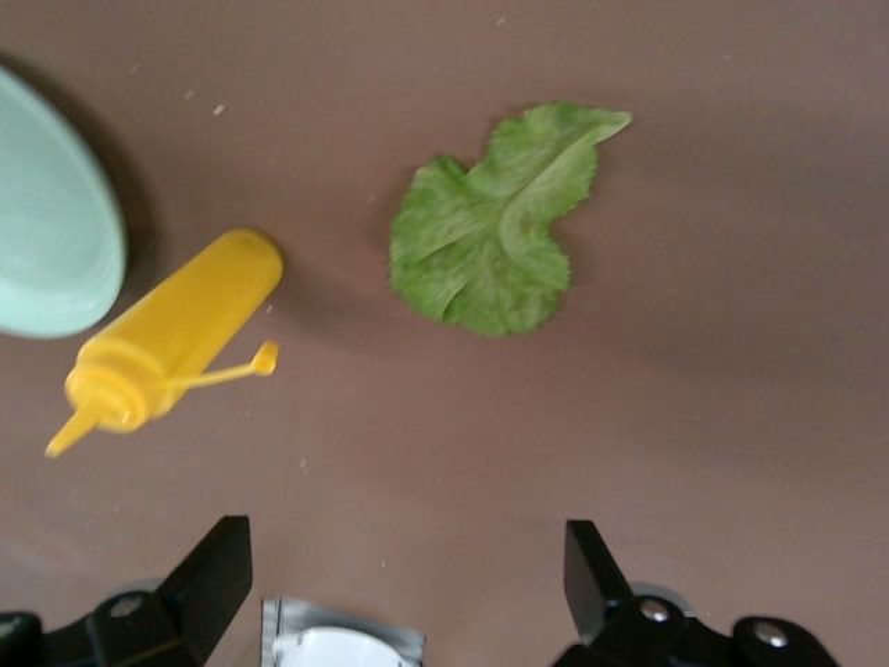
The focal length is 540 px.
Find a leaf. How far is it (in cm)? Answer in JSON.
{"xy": [477, 260], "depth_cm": 33.6}
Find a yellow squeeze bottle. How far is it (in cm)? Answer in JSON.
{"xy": [136, 367], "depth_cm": 24.5}
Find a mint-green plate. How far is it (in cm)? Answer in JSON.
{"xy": [63, 246], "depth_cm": 37.5}
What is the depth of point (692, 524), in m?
0.456
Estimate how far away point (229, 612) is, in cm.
13.7
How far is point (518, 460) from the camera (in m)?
0.440
